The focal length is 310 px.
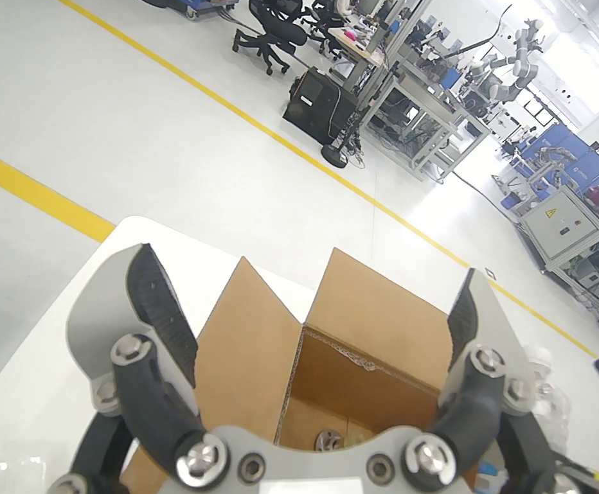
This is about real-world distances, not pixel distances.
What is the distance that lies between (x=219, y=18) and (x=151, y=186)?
2.92 meters

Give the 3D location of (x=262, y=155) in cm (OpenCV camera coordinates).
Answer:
(-24.4, -60.6, 208.5)

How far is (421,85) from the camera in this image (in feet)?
10.00

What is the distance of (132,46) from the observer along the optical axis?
209.3cm

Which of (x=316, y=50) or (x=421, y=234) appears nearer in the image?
(x=421, y=234)

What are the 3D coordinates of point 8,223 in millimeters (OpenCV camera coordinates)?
(-945, -76, 1011)

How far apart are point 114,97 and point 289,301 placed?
1.71m

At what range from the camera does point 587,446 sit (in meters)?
1.91

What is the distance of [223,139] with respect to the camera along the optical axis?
6.475ft

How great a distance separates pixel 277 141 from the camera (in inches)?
91.25

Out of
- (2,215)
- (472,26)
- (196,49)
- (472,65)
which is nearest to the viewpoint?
(2,215)

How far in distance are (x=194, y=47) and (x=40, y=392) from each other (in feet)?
9.59

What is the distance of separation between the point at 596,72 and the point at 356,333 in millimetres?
8151

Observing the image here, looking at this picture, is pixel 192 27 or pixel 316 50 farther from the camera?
pixel 316 50

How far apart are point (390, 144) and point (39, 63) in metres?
3.25

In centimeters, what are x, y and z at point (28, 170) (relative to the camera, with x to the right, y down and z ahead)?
(-100.9, -28.4, 116.8)

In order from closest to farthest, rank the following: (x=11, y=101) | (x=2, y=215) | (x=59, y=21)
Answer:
(x=2, y=215)
(x=11, y=101)
(x=59, y=21)

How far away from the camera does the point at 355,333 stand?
1.270 ft

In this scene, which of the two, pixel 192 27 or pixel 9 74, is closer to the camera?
pixel 9 74

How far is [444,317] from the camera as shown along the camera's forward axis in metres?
0.46

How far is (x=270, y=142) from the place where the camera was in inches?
88.40

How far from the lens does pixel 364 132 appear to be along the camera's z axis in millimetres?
3529

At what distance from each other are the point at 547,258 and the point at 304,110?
12.157 feet
